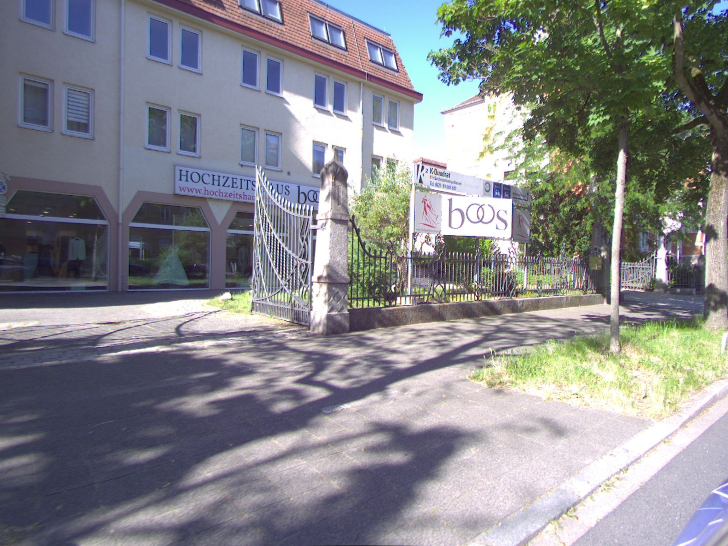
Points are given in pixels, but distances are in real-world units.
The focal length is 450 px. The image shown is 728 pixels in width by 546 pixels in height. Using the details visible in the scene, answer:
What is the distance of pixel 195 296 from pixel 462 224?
26.7ft

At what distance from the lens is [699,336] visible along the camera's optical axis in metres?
8.01

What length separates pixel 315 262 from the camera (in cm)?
783

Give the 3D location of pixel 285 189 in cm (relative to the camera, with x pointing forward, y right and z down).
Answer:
(1926, -335, -342)

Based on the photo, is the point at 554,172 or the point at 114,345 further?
the point at 554,172

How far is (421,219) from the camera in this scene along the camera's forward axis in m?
11.3

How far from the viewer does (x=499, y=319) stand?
10066mm

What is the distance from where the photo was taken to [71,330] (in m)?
7.28

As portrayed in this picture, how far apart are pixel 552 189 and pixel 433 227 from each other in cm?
1542

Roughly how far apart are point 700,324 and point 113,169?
55.8ft

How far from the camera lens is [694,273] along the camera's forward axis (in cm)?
2224

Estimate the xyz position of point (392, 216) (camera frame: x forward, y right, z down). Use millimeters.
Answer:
(12072, 769, -1464)

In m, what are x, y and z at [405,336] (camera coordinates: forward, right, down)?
(7.58, 0.70, 1.03)

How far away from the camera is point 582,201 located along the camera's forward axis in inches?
901

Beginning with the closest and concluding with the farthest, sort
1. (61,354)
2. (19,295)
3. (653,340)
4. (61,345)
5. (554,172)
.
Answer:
1. (61,354)
2. (61,345)
3. (653,340)
4. (19,295)
5. (554,172)

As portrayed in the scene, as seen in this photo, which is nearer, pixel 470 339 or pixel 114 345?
pixel 114 345

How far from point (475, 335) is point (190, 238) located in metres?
19.6

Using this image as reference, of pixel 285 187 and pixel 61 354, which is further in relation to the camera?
pixel 285 187

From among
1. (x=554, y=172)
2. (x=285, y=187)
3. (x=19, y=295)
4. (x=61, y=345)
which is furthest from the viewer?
(x=554, y=172)

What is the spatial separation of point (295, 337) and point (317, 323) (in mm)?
683

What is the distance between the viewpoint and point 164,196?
16267 millimetres

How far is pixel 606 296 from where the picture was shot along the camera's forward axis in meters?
15.1

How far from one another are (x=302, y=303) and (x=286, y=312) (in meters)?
0.36
